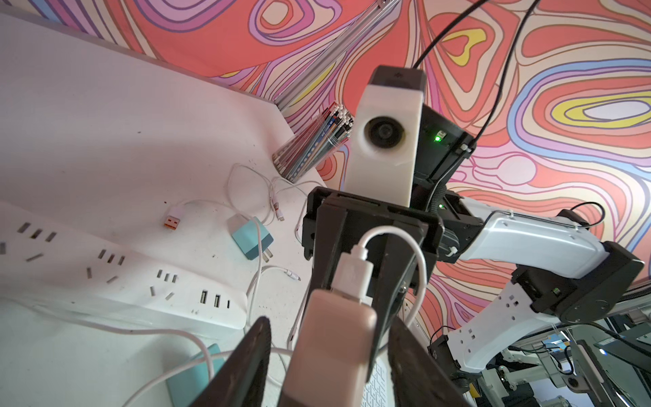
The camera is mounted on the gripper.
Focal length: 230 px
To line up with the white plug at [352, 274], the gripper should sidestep right.
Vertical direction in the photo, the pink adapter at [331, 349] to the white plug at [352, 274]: up.
